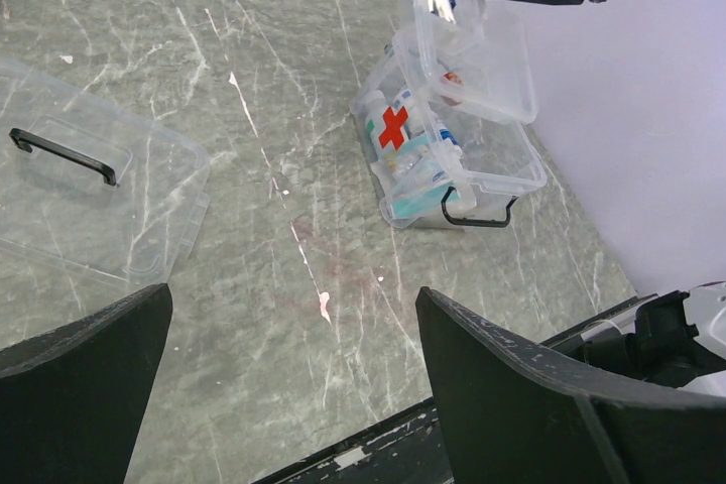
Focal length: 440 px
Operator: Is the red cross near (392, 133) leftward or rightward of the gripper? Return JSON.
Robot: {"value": "right"}
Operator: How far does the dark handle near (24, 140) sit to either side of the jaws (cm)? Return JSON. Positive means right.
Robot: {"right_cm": -21.4}
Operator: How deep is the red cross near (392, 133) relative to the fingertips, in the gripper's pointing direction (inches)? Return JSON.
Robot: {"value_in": 13.9}
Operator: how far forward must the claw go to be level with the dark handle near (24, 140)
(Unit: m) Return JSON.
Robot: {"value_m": 0.187}
